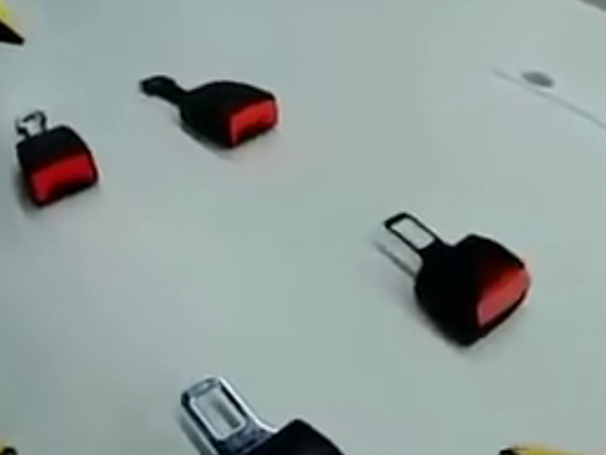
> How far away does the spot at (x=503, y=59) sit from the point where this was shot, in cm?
Roughly 53.5cm
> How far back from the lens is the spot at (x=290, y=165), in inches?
Roughly 13.7in
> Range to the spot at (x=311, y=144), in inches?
Roughly 14.5in
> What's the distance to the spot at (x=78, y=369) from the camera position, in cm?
Roughly 21.4cm
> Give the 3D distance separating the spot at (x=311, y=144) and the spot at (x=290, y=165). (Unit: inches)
Roughly 1.3in
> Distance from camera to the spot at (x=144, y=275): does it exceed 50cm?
No
